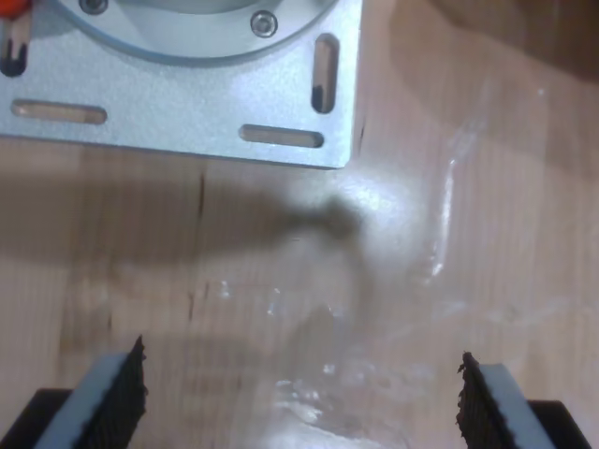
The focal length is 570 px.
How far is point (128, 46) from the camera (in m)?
0.191
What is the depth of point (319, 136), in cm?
21.0
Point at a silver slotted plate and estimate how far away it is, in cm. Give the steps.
Location: (163, 108)
Opposite edges: (28, 60), (355, 84)
Size in pixels = sqrt((355 - 28)^2 + (84 - 60)^2) = 328 px
Physical size ≈ 11.3 cm
Distance = focal length * physical size / size in pixels = 570 * 11.3 / 328 = 19.6 cm
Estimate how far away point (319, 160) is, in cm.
20.9
